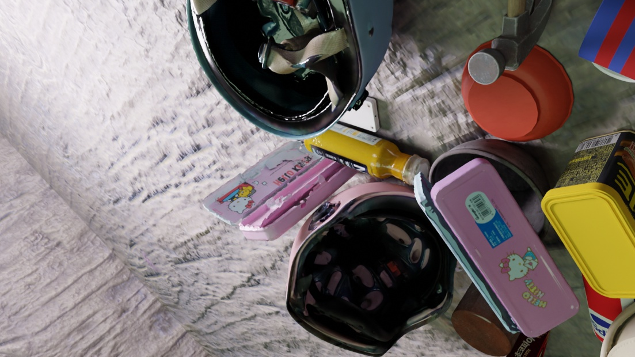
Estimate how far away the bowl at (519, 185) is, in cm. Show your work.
Opposite edges: (429, 172), (555, 236)
Real size ~ 16.4 cm
Apparent size = sqrt((555 - 429)**2 + (236 - 172)**2) = 141 px
Focal length ~ 530 px
Distance = focal length * real size / apparent size = 530 * 16.4 / 141 = 61.6 cm
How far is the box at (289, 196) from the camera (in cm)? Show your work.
Opposite edges: (202, 202), (356, 171)
Real size ~ 23.0 cm
Apparent size = sqrt((356 - 202)**2 + (202 - 171)**2) = 157 px
Distance = focal length * real size / apparent size = 530 * 23.0 / 157 = 77.6 cm
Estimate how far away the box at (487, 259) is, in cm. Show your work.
Opposite edges: (449, 174), (552, 329)
Real size ~ 21.1 cm
Apparent size = sqrt((552 - 449)**2 + (329 - 174)**2) = 186 px
Distance = focal length * real size / apparent size = 530 * 21.1 / 186 = 60.1 cm
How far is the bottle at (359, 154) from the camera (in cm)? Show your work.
Opposite edges: (318, 135), (428, 175)
Real size ~ 16.4 cm
Apparent size = sqrt((428 - 318)**2 + (175 - 135)**2) = 117 px
Distance = focal length * real size / apparent size = 530 * 16.4 / 117 = 74.3 cm
